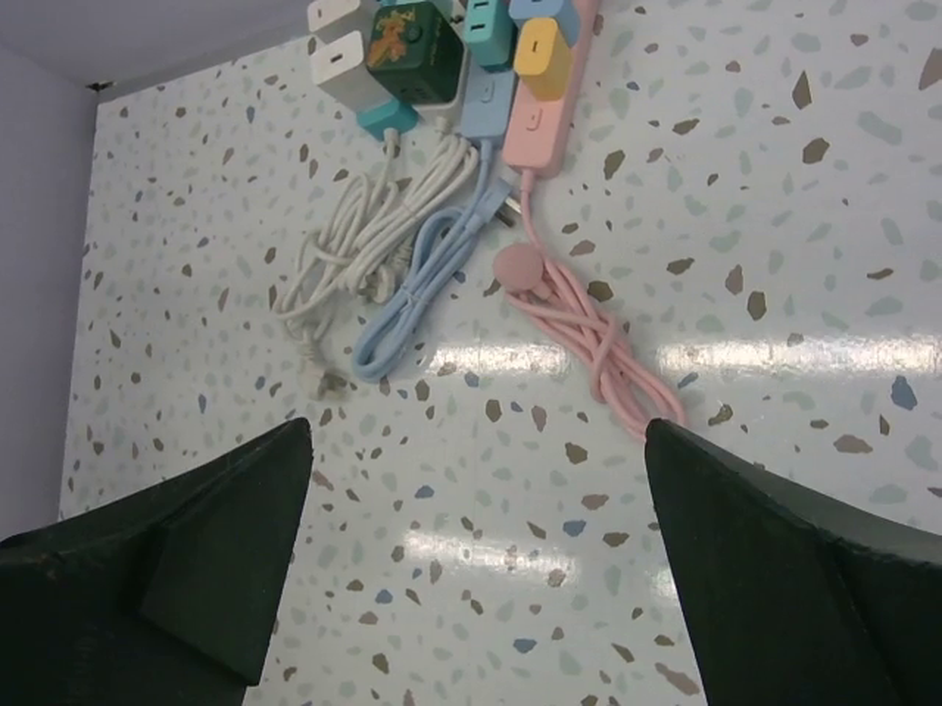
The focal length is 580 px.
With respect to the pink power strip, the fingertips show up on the left side of the frame.
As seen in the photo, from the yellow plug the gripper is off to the left.
